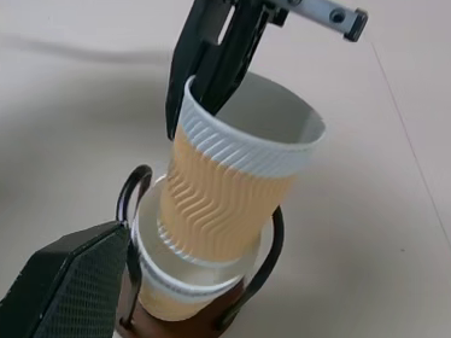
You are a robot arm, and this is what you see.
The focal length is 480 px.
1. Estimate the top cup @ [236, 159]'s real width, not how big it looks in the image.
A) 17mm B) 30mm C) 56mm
C)
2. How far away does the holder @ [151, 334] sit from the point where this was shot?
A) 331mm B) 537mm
A)
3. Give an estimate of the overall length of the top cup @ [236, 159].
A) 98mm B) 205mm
A)
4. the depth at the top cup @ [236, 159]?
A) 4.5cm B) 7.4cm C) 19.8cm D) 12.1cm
C)
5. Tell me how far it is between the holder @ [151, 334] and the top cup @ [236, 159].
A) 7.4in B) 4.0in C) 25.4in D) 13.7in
A)
